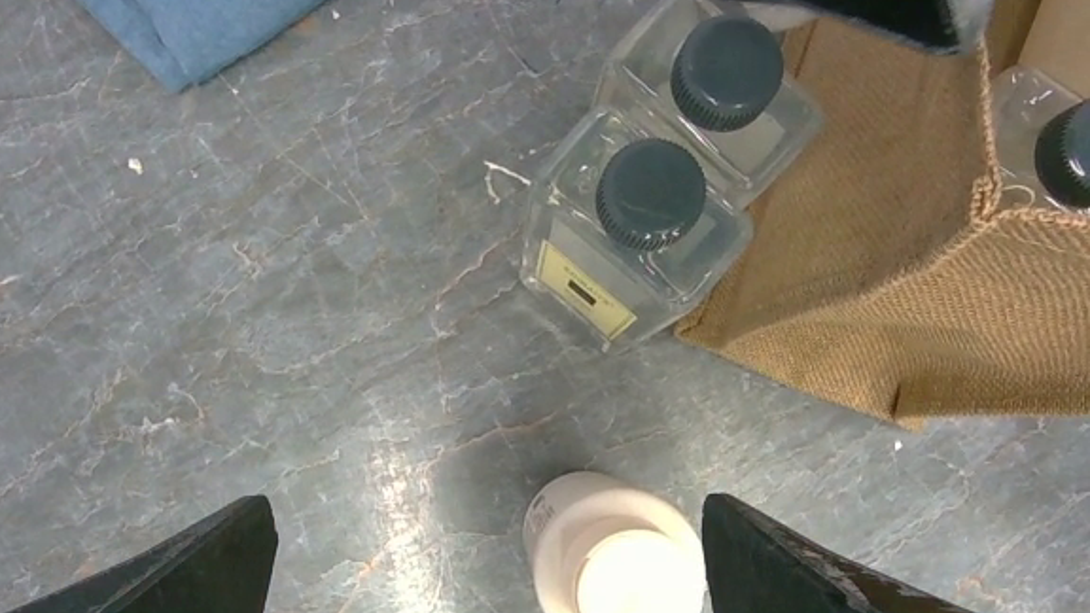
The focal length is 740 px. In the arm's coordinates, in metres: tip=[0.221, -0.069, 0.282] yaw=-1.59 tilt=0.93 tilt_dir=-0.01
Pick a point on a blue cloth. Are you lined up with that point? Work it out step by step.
Blue cloth: pixel (188, 14)
Spot straight below the gripper: (496, 466)
Error right in the picture ≈ -0.165 m
Error up in the picture ≈ 0.246 m
Picture right, in the arm's axes = (cos(yaw), sin(yaw)) = (cos(-1.59), sin(-1.59)) = (-0.019, -1.000)
Picture up, in the arm's axes = (-sin(yaw), cos(yaw)) = (1.000, -0.019)
Move = error right × picture right + error up × picture up = -0.165 × (-0.019, -1.000) + 0.246 × (1.000, -0.019) = (0.249, 0.160) m
Goal = tip + move = (0.221, -0.069) + (0.249, 0.160) = (0.470, 0.091) m
Distance to move = √(0.249² + 0.160²) = 0.296 m
Lined up (within 0.02 m)? 0.296 ≥ 0.02, so no
